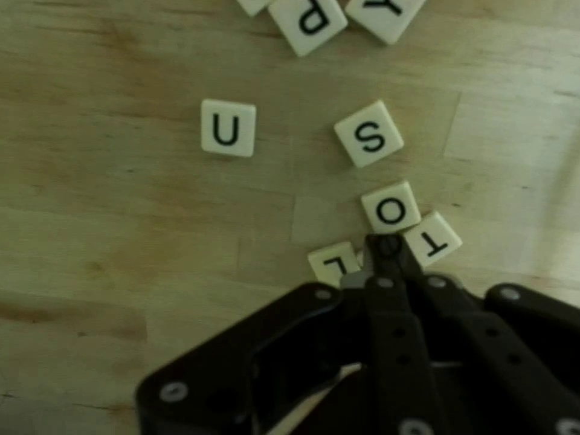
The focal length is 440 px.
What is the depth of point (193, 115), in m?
0.159
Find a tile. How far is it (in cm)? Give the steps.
Location: (367, 130)
Edges: (345, 148), (393, 122)
Apparent size = √((393 − 345)² + (148 − 122)²) = 55 px
Real size ≈ 1.9 cm
Distance = focal length × real size / apparent size = 440 × 1.9 / 55 = 15.2 cm
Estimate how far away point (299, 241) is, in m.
0.184
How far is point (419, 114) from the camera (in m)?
0.154
